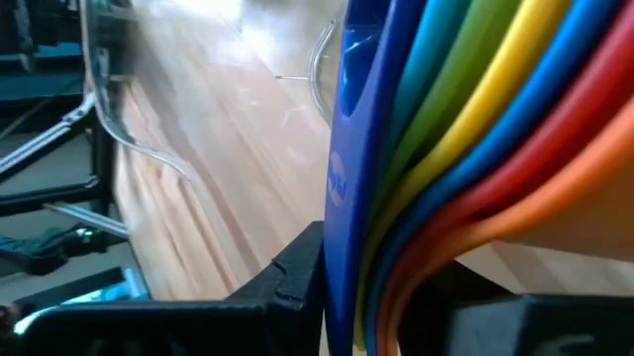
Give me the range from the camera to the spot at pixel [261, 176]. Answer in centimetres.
Around 25.2cm.

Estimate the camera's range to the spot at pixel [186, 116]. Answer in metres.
Around 0.329m.

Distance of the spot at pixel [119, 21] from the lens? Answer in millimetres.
Around 401mm.

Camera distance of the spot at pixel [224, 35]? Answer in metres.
Around 0.251m.

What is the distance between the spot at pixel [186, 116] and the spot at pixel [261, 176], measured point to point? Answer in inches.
Around 5.3in.

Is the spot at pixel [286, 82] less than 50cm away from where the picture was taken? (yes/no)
Yes.

